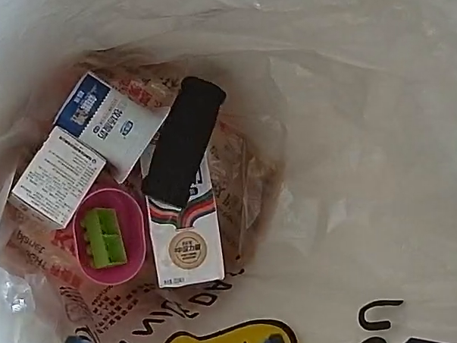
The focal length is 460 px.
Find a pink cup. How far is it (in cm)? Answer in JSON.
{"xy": [112, 198], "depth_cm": 32.0}
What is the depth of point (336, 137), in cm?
24.9
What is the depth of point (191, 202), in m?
0.327
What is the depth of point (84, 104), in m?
0.297
